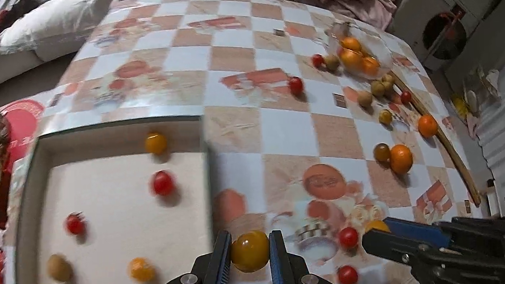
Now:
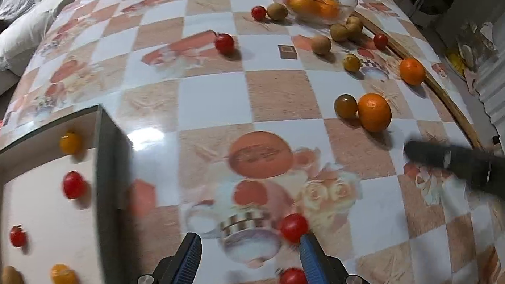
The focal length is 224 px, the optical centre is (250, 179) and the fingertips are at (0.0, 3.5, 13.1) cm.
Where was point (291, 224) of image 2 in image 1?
[348, 234]
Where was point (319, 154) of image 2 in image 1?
[363, 186]
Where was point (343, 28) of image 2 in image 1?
[381, 85]
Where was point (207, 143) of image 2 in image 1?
[285, 167]
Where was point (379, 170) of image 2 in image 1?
[400, 202]
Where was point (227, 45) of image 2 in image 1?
[298, 88]
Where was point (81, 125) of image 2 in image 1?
[171, 129]
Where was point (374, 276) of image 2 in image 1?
[392, 283]
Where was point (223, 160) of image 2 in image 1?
[299, 183]
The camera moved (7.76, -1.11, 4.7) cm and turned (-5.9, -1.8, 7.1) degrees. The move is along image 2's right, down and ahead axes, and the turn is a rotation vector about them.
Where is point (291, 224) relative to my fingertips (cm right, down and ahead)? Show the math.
Match in image 1: (348, 234)
Lens distortion: too large to triangulate
Depth: about 14.9 cm
Right of the camera = (x - centre x) * depth / focal length = (291 - 250) * 14.9 / 224 = 2.7 cm
Down from the camera = (y - centre y) * depth / focal length = (224 - 179) * 14.9 / 224 = 3.0 cm
From the fingertips = (right, down, depth) - fingertips = (2.7, 3.0, 14.9) - (0.0, 3.5, 13.1) = (2.7, -0.5, 1.8) cm
Between the fingers? no
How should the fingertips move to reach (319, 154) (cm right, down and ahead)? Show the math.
Match in image 1: (363, 186)
Lens distortion: too large to triangulate
Depth: about 18.5 cm
Right of the camera: about 5.9 cm
Down from the camera: about -2.2 cm
From the fingertips = (right, down, depth) - fingertips = (5.9, -2.2, 18.5) - (0.0, 3.5, 13.1) = (5.9, -5.7, 5.4) cm
Between the fingers? no
